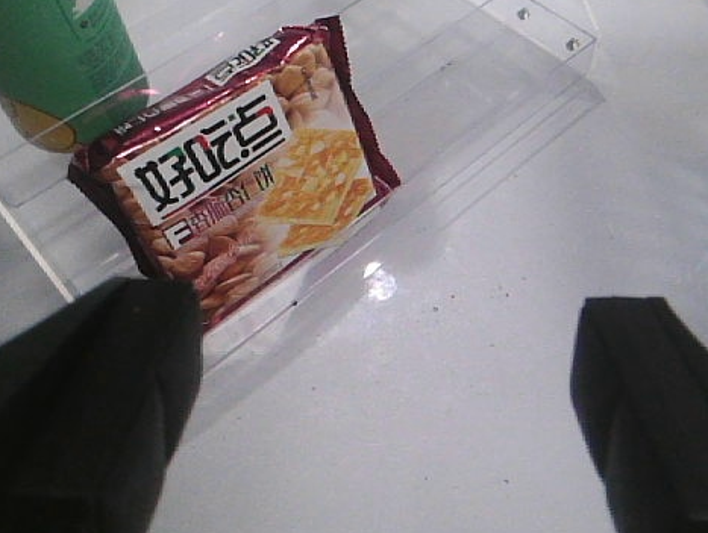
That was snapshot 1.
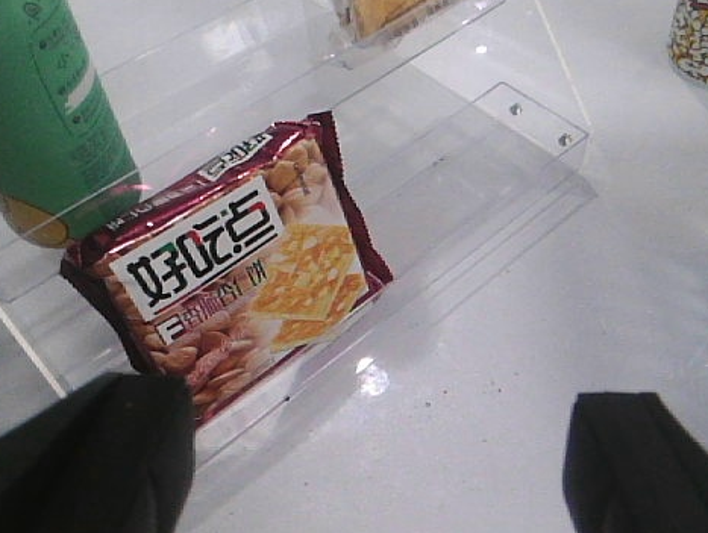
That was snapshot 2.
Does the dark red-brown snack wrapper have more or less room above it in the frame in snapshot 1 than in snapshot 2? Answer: less
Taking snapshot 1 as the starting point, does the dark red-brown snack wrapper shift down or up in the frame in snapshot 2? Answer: down
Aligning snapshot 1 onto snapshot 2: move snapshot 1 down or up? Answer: down
